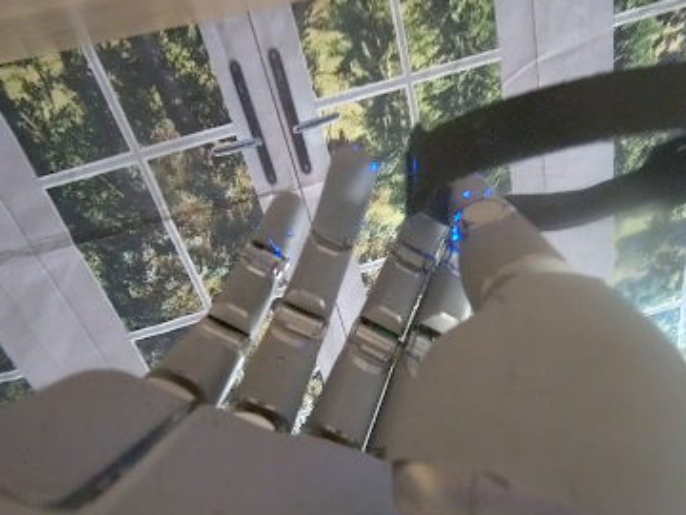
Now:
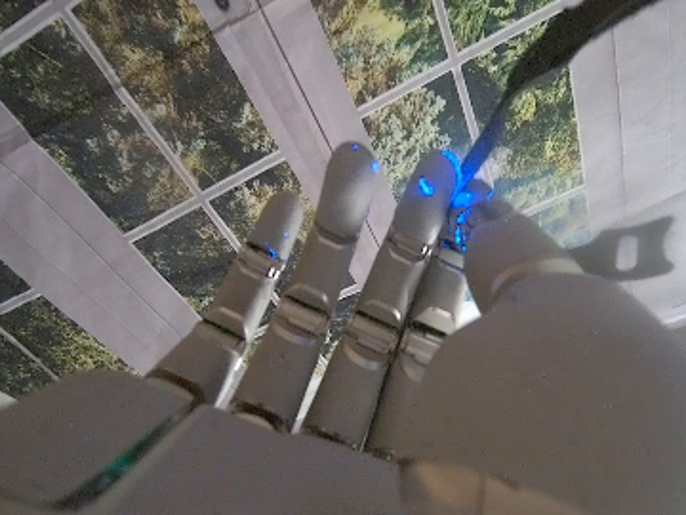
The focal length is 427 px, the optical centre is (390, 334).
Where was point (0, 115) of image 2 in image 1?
[52, 222]
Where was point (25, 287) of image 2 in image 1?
[10, 367]
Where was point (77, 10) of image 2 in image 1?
[152, 162]
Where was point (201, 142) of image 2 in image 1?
[224, 269]
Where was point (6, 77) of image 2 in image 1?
[71, 195]
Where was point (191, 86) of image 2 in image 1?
[229, 229]
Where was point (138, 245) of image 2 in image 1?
[138, 343]
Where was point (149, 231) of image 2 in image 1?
[153, 333]
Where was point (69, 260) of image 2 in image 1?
[66, 348]
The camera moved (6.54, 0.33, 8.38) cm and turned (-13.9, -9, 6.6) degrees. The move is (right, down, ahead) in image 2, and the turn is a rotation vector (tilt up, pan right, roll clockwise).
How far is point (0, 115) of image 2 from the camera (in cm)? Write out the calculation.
Match in image 1: (52, 222)
Lens distortion: small, but non-square pixels can throw off triangulation
Depth ≈ 44.2 cm
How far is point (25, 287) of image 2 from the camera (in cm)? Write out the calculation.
Match in image 1: (10, 367)
Lens distortion: small
Without the rotation = (10, 367) rotated by (13.9, 9, -6.6) degrees = (116, 300)
Disparity in x = 116 - 25 = 91 px
Pixels from centre = 116 - 390 = -274 px
Depth = (focal length × move right - pixels from centre × move ahead) / disparity = (427 × 6.54 - (-274) × 8.38) / 91 = (2792.58 - (-2296.12)) / 91 = 5088.7 / 91 = 55.9 cm
